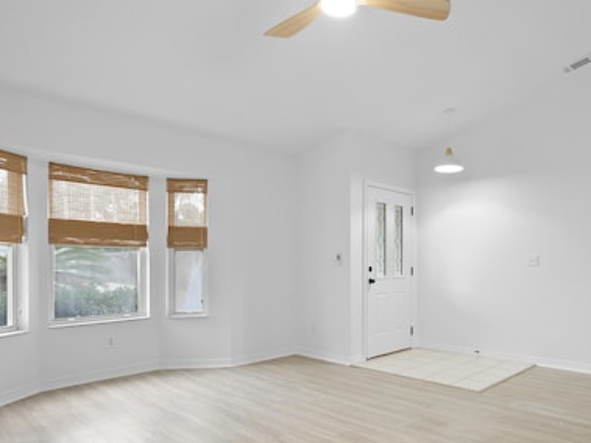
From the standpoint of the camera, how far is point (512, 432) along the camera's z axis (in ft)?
9.59

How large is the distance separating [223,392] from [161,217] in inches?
88.6

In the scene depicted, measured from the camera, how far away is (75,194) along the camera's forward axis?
4966mm

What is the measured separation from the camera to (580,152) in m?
4.63

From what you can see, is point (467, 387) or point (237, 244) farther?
point (237, 244)

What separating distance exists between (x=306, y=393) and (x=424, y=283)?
8.95 feet

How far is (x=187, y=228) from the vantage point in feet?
17.9

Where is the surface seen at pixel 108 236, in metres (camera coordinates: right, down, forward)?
(-1.99, 0.19, 5.08)

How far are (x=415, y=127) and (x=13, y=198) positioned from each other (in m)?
4.44

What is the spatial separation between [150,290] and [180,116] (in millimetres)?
2034

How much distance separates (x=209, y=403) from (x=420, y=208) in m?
3.89

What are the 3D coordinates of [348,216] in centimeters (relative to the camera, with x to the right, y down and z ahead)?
(68, -5, 533)

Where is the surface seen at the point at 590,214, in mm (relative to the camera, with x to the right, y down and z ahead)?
(3331, -80, 4506)

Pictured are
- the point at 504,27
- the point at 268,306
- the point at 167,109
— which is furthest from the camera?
the point at 268,306

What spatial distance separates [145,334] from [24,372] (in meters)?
1.19

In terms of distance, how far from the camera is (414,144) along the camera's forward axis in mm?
6136

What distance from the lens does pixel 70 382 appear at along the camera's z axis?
4.74 meters

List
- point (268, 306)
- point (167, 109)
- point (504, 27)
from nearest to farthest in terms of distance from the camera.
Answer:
point (504, 27) < point (167, 109) < point (268, 306)

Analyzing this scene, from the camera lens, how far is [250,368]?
16.9 ft

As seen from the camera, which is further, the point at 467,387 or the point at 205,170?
the point at 205,170

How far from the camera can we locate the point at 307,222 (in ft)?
19.5

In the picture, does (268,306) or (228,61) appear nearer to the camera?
(228,61)

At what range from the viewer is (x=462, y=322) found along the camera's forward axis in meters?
5.55
